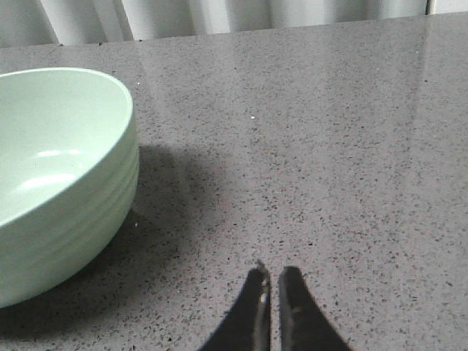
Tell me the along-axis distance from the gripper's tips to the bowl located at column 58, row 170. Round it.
Around 23 centimeters.

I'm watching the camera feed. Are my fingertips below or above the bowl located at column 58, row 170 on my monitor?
Below.

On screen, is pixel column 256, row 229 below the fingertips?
No.

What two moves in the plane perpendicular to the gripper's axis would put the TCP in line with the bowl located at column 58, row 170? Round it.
17 centimeters to the left, then 4 centimeters down.

